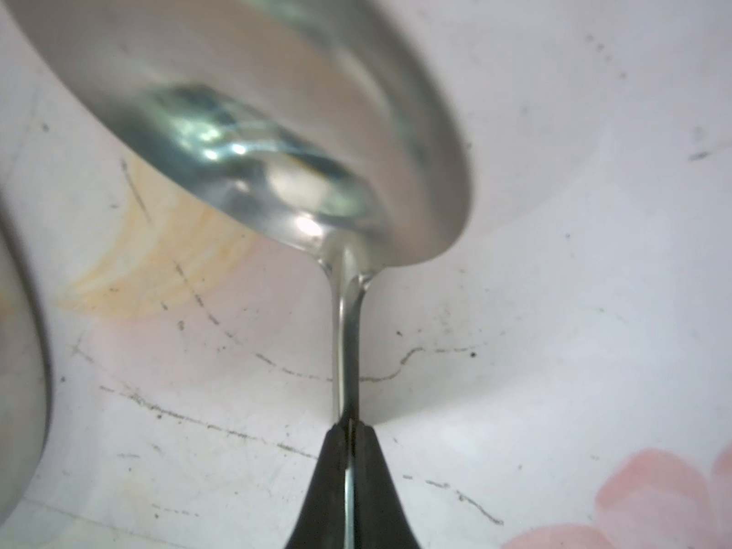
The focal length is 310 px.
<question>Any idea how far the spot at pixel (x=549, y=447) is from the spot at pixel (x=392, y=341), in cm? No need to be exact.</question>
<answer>It's about 6 centimetres.</answer>
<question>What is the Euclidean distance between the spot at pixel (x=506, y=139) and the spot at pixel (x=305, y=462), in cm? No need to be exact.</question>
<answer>Close to 12 centimetres.</answer>
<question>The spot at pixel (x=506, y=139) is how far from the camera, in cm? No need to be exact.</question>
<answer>The camera is 8 centimetres from the spot at pixel (x=506, y=139).</answer>
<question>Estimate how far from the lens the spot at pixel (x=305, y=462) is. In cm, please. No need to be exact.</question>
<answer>About 11 centimetres from the camera.</answer>
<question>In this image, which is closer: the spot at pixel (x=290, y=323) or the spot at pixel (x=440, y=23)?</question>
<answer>The spot at pixel (x=440, y=23) is the nearer one.</answer>
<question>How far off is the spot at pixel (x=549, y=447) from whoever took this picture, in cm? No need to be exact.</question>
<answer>10 centimetres, roughly.</answer>
